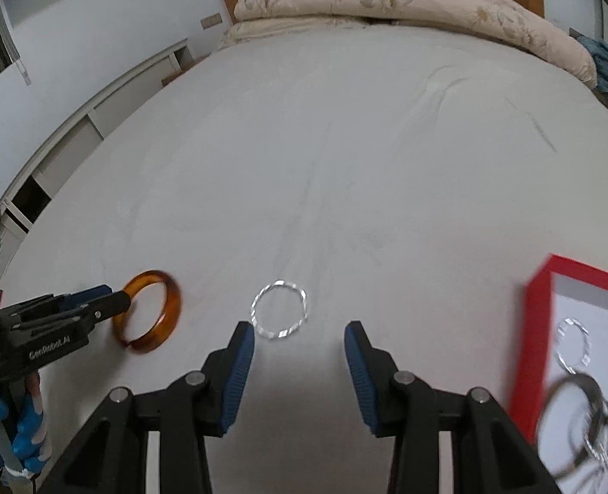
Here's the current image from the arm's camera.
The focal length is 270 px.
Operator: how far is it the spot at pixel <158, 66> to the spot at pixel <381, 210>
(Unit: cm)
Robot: 182.9
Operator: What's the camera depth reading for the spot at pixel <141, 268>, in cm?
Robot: 22.2
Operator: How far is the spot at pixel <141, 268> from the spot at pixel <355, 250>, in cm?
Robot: 19.8
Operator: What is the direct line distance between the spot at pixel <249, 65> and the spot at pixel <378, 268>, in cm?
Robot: 69.0
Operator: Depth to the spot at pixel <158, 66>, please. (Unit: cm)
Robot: 122.5
